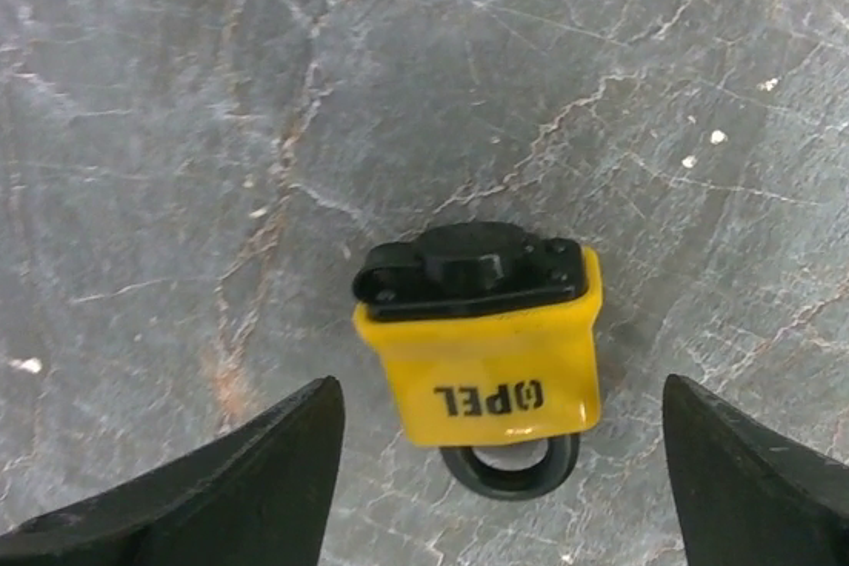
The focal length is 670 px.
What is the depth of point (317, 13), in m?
0.13
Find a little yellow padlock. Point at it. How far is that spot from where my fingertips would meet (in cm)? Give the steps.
Where the fingertips would meet: at (499, 391), depth ~ 14.9 cm
Little yellow padlock: at (477, 294), depth ~ 12.6 cm
Forward = object depth - fingertip depth = 12.6 - 14.9 = -2.3 cm
Right of the fingertips ~ -0.4 cm
Down from the fingertips ~ -2.1 cm
Total distance = sqrt(forward**2 + right**2 + down**2) = sqrt((-2.3)**2 + (-0.4)**2 + (-2.1)**2) = 3.1 cm
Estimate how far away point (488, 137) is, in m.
0.14
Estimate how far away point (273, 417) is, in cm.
11.9
